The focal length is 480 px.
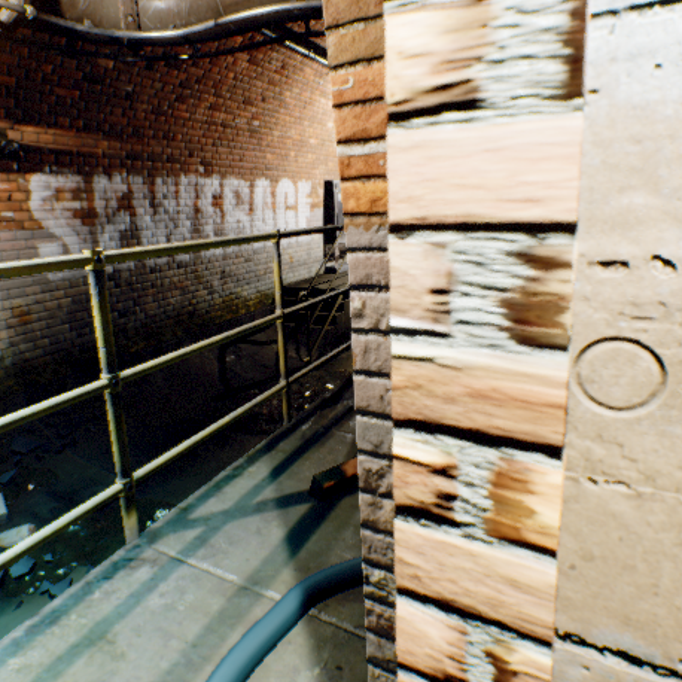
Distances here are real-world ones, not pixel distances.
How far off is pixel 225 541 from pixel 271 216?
22.4 ft

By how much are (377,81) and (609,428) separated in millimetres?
723

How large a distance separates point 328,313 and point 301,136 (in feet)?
10.8

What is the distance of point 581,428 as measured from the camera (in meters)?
0.78

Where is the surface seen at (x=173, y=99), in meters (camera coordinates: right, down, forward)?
(-2.05, -2.98, 5.51)

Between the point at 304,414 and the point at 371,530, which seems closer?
the point at 371,530

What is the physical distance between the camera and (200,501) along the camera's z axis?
7.76ft

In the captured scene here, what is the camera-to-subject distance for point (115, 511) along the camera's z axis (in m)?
3.92

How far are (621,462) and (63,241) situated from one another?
542 cm

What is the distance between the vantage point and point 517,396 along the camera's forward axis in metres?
0.50

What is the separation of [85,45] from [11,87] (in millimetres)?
816

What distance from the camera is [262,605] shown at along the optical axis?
1764 millimetres

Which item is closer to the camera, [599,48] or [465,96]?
[465,96]

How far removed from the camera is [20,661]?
1.56 metres

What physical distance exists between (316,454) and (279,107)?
6331 millimetres

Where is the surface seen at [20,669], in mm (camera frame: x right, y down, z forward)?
(-1008, 1018, 1540)

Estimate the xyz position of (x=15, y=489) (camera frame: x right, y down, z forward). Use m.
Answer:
(-2.67, 1.20, 3.91)

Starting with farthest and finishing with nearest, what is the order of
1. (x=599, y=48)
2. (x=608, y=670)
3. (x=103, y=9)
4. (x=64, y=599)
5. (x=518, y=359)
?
(x=103, y=9), (x=64, y=599), (x=608, y=670), (x=599, y=48), (x=518, y=359)

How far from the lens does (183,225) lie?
6329 millimetres

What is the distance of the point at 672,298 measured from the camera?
0.68 metres

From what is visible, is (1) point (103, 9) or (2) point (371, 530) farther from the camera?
(1) point (103, 9)

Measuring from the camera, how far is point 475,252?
0.48 meters

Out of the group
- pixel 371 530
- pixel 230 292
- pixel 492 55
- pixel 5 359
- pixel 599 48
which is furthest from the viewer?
pixel 230 292
